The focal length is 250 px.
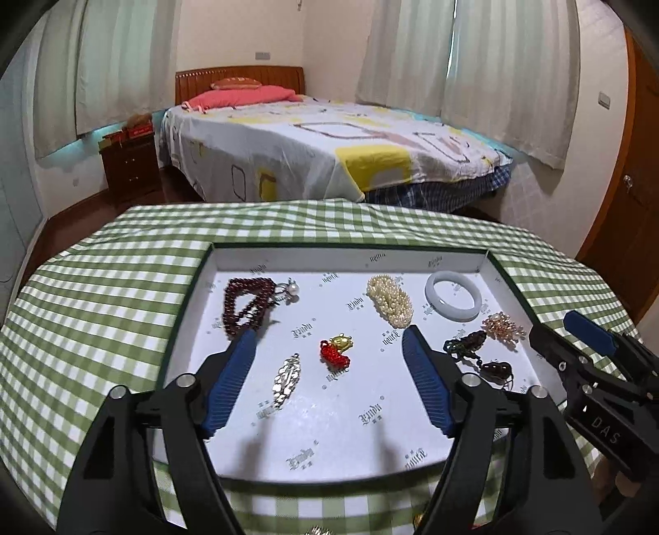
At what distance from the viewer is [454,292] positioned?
0.262m

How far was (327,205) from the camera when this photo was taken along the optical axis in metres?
0.406

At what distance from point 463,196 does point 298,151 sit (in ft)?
2.474

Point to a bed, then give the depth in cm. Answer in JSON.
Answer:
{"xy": [330, 148], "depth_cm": 44.5}

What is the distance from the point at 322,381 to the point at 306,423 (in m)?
0.036

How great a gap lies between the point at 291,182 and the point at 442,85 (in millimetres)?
1549

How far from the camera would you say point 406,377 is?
182 mm

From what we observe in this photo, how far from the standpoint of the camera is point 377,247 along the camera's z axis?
0.263 metres

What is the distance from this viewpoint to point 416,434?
14.4 cm

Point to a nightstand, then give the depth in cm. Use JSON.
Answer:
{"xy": [130, 165], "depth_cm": 133.0}

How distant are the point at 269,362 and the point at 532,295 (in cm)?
34.6

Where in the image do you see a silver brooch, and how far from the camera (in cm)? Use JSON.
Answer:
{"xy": [286, 381], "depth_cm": 17.1}

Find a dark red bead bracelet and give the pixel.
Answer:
(247, 305)

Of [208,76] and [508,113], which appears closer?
[508,113]

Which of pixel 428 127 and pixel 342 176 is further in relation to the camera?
pixel 428 127

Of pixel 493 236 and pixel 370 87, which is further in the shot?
pixel 370 87

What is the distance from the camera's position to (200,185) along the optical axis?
1.067 meters

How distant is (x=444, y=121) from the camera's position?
4.631ft

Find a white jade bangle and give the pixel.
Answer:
[453, 295]

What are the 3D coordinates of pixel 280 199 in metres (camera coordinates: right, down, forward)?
(-0.117, -0.157, 0.585)

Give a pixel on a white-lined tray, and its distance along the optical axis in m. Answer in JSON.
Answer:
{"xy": [346, 257], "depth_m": 0.265}

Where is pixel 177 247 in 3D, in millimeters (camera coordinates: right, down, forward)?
(-194, -22, 282)

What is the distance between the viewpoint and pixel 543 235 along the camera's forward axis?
47.52 inches
